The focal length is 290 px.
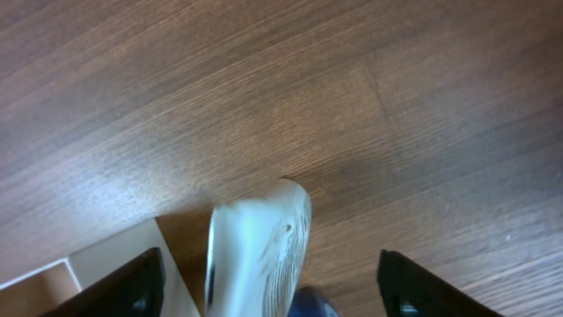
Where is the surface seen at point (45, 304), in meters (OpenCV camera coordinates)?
(-0.238, 0.149, 0.288)

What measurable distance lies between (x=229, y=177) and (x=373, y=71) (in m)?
0.163

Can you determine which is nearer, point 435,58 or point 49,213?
point 435,58

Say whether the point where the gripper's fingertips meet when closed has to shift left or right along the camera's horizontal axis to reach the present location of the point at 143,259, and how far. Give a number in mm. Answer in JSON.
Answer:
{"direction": "left", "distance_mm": 38}

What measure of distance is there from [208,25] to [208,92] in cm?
6.2

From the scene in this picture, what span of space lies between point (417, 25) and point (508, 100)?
0.336 feet

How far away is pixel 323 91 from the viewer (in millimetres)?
259

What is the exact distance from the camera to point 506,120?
0.245 m

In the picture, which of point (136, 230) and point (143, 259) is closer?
point (143, 259)

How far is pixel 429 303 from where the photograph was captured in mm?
66

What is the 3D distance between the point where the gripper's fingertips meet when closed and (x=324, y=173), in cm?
17.2

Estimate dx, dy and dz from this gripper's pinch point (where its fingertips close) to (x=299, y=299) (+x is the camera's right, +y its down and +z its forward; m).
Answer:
(0.019, 0.097, 0.169)

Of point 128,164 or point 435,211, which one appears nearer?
point 435,211

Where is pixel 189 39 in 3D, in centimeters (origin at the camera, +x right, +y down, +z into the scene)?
(-8.4, -11.2, 26.8)

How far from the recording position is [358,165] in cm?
25.8

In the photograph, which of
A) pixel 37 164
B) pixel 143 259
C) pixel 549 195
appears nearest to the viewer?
pixel 143 259

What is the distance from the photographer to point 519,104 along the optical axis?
244 mm

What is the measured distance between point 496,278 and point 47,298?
0.431 m

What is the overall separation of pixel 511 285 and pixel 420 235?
0.089 metres

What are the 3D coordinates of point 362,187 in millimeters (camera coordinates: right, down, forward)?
(76, 27, 258)

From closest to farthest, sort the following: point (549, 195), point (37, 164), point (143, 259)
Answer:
point (143, 259)
point (549, 195)
point (37, 164)

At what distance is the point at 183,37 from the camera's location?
26.9cm

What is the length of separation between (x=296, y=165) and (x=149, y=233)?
0.490 ft

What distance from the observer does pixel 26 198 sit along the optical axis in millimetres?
289

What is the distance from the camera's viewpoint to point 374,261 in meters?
0.259

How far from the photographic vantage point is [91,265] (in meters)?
0.188

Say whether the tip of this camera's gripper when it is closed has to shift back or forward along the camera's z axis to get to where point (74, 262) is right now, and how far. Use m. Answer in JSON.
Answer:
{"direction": "forward", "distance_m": 0.082}
